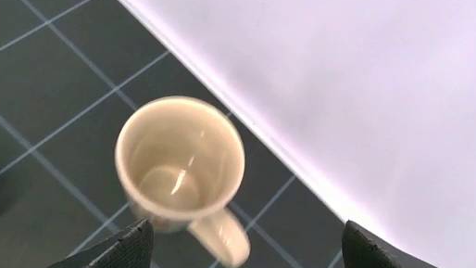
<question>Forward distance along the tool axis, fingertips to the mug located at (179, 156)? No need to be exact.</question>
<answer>17 cm</answer>
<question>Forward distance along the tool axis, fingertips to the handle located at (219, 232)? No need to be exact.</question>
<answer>7 cm</answer>
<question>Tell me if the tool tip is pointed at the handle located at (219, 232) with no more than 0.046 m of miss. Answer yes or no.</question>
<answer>No</answer>
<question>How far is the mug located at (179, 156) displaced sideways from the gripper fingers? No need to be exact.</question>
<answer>Left: 7 cm</answer>
